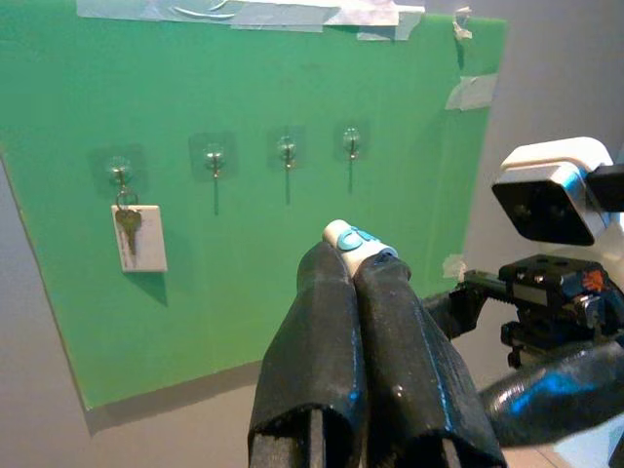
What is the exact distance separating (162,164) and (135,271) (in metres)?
0.129

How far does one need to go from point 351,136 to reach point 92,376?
0.444 m

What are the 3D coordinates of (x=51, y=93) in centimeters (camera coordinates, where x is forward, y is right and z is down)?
(36.7, -24.4, -12.8)

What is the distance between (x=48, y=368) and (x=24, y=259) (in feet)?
0.478

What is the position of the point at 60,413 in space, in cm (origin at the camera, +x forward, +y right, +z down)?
(50.1, -32.1, 23.1)

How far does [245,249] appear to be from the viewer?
0.512 m

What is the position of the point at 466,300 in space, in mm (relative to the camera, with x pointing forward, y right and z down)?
(215, 82, 37)

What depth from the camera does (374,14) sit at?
1.569 feet

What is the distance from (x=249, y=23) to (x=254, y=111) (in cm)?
9.0

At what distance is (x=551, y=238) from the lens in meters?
0.186

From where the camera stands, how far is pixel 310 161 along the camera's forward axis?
51.0 centimetres

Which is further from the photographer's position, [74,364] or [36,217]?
[74,364]

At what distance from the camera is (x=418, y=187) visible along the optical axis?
607mm

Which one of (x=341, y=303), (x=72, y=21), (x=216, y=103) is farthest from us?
(x=216, y=103)

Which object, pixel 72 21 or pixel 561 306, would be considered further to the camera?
pixel 72 21

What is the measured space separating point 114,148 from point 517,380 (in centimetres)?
41.0

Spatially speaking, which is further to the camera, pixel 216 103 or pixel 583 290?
pixel 216 103

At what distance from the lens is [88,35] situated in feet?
1.194

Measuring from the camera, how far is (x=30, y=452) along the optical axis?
1.657 ft

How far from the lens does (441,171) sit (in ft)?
2.017

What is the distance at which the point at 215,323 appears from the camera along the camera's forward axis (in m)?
0.532

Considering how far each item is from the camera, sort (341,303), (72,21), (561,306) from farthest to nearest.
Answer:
(72,21)
(561,306)
(341,303)

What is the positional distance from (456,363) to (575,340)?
0.513ft
